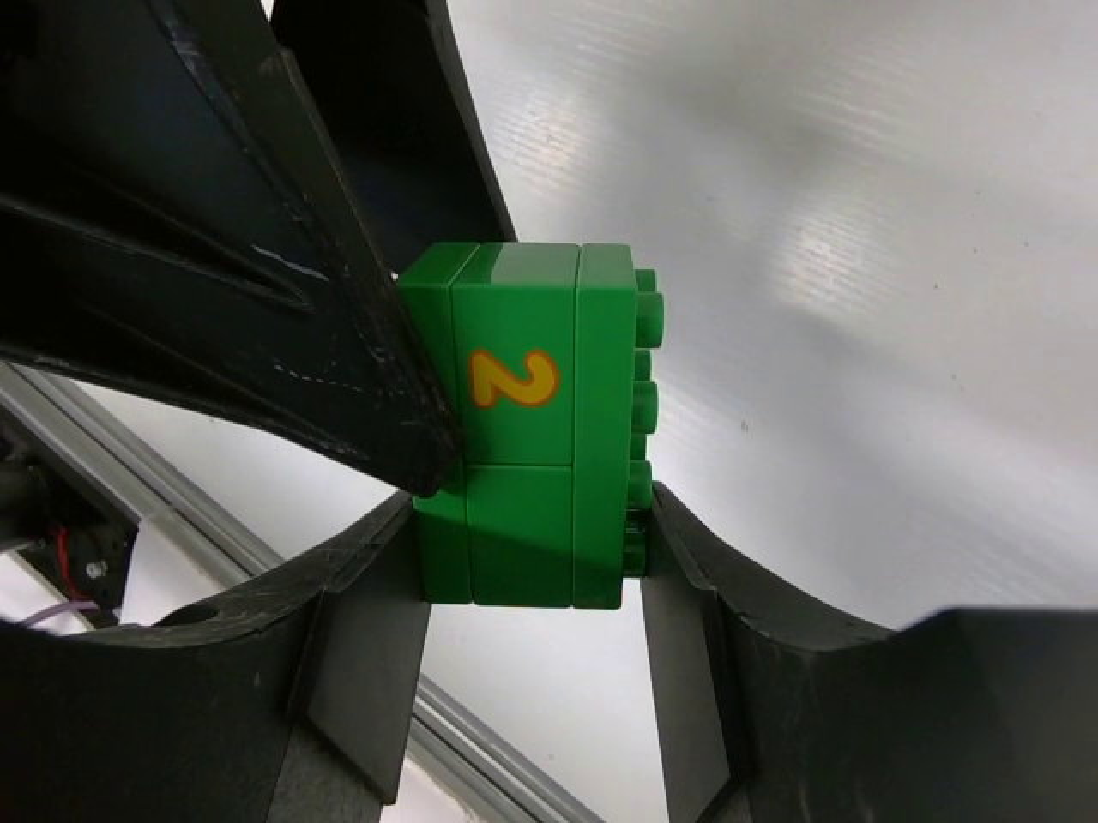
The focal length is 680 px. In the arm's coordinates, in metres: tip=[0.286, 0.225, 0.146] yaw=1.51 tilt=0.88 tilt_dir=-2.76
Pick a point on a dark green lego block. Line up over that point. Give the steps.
Dark green lego block: at (515, 462)
Where the gripper would land: (537, 493)
Offset right in the picture ≈ 0.012 m, ignoring height (the point only appears left of the landing spot because of the viewpoint)
Offset up in the picture ≈ 0.013 m
Picture right, in the arm's axes = (cos(yaw), sin(yaw)) = (cos(1.51), sin(1.51)) = (0.061, 0.998)
Picture up, in the arm's axes = (-sin(yaw), cos(yaw)) = (-0.998, 0.061)
Move = offset right × picture right + offset up × picture up = 0.012 × (0.061, 0.998) + 0.013 × (-0.998, 0.061) = (-0.012, 0.013) m
Goal = tip + move = (0.286, 0.225) + (-0.012, 0.013) = (0.274, 0.238) m
Distance to move = √((-0.012)² + 0.013²) = 0.018 m
Already lined up (within 0.02 m)? 0.018 < 0.02, so yes
